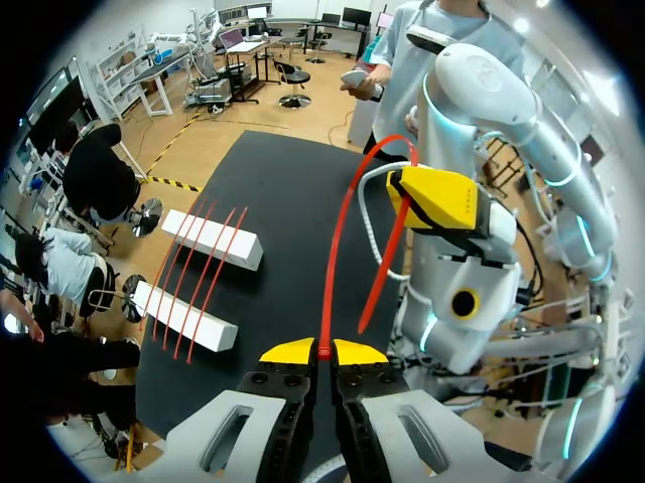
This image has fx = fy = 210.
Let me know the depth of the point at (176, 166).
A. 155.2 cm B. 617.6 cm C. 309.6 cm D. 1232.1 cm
A
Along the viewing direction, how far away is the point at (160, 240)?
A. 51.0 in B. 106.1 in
A
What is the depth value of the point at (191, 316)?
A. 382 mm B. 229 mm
A
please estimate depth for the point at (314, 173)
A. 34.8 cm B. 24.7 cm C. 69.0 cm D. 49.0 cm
C
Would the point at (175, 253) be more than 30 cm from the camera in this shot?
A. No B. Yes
B
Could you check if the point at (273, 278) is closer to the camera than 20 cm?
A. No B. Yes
A
